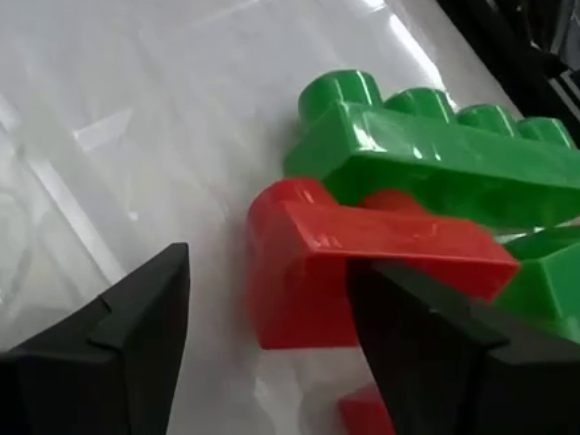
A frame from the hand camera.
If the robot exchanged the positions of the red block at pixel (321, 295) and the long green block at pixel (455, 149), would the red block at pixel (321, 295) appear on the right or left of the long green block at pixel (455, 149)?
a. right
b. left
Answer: a. right
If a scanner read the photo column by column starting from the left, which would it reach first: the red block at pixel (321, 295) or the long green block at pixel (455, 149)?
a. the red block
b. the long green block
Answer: a. the red block
